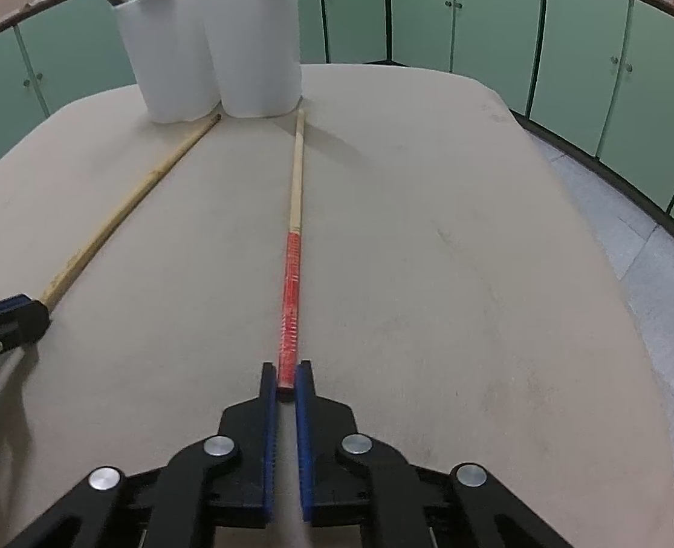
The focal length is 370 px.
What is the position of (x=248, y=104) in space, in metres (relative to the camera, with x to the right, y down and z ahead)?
(-0.067, -0.136, 0.269)

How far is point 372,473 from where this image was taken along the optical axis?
0.218ft

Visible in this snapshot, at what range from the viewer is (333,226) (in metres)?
0.18

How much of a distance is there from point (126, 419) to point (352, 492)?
0.09 m

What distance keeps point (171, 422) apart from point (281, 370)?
43 mm

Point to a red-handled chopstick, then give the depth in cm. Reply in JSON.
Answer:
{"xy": [293, 253], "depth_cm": 16.3}

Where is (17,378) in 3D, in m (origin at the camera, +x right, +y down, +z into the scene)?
(-0.141, 0.048, 0.115)

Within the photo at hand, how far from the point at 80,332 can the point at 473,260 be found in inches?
7.12

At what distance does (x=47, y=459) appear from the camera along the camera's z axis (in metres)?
0.09

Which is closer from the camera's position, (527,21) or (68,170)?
(68,170)

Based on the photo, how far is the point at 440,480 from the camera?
6.8 cm

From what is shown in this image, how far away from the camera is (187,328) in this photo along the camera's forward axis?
13.8 cm

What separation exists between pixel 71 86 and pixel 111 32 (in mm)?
278

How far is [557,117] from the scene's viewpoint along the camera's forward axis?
1.22m

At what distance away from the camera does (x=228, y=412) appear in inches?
3.50

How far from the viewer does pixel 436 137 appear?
24.6 cm

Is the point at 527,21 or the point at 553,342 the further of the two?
the point at 527,21

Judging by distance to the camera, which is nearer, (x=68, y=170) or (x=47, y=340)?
(x=47, y=340)

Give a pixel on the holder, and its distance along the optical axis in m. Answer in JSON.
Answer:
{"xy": [219, 47], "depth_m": 0.233}
